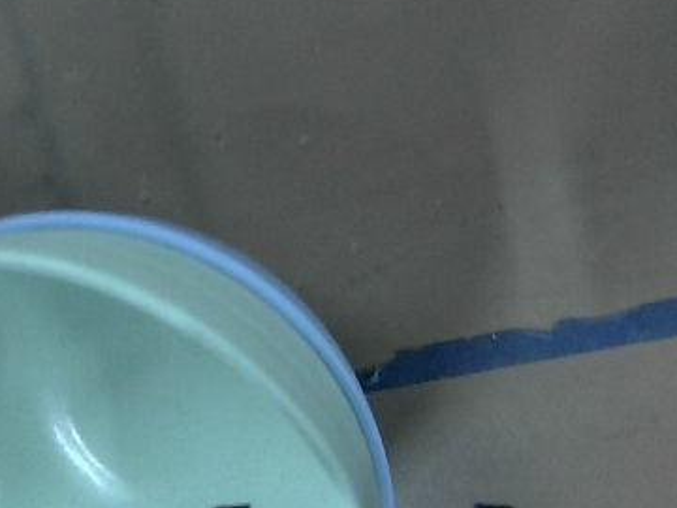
How far into the scene is the surface at 328,275, counting from the camera? Answer in a sentence.
Answer:
The surface at 328,275 sits 23.0cm from the camera.
How long would a straight line from the surface at 655,140 to the surface at 384,292 be? Answer in a sentence.
Answer:
distance from the surface at 655,140 to the surface at 384,292 is roughly 7.7cm
I'm trying to tell which is farther from the camera, the surface at 655,140 or the surface at 181,311. Answer in a sentence.
Answer:
Between the surface at 181,311 and the surface at 655,140, the one that lies farther from the camera is the surface at 655,140.
From this vantage point, how far off is the surface at 424,172? Answer in a sentence.
Answer:
In camera coordinates, the surface at 424,172 has a depth of 22.2cm.
The surface at 499,313 is how far from the camera? Answer in a sentence.
Answer:
From the viewpoint of this photo, the surface at 499,313 is 22.8cm away.
what's the real distance the surface at 424,172 to the surface at 499,313
Answer in a sentence.
Answer:
From the surface at 424,172 to the surface at 499,313 it is 4.2cm.
